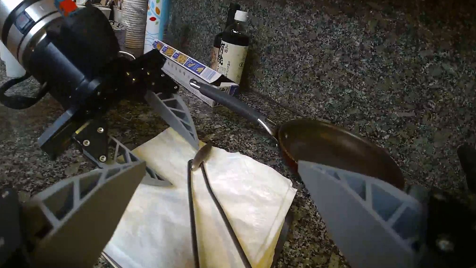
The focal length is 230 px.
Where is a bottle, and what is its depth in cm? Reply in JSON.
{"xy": [236, 41], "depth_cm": 53.8}
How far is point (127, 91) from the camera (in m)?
0.221
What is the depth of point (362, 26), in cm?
43.2
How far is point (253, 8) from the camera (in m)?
0.610
